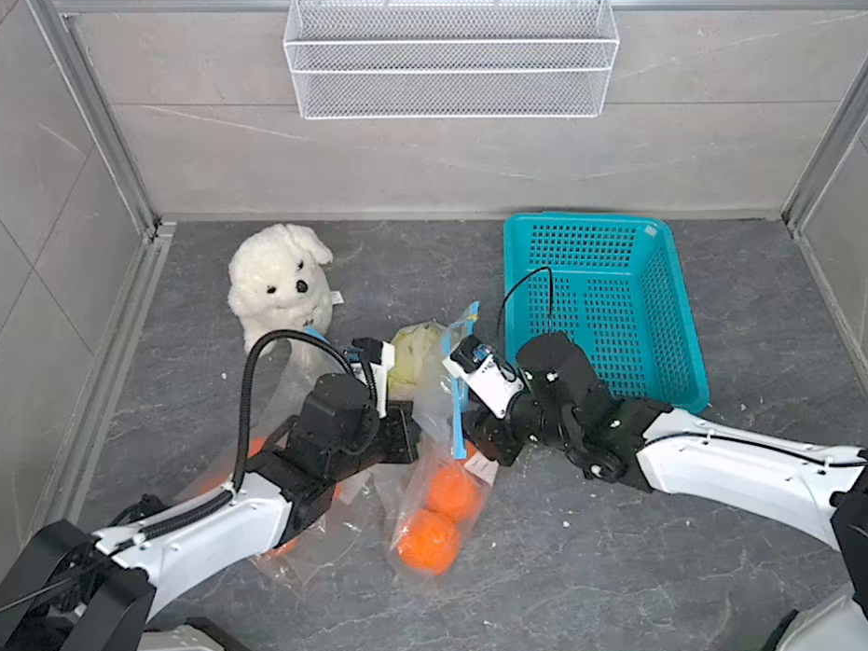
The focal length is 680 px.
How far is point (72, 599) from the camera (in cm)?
47.9
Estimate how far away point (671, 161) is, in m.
1.175
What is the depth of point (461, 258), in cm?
117.3
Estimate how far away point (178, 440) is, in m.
0.966
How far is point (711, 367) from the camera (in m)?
1.034
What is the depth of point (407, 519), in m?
0.817
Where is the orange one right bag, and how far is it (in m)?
(449, 494), 0.839 m
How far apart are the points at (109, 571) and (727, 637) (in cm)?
69.5
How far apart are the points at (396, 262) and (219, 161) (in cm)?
35.3
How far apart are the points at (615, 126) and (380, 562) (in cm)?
75.5
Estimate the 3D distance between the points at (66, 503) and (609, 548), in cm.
72.5
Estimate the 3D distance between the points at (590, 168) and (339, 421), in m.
0.713
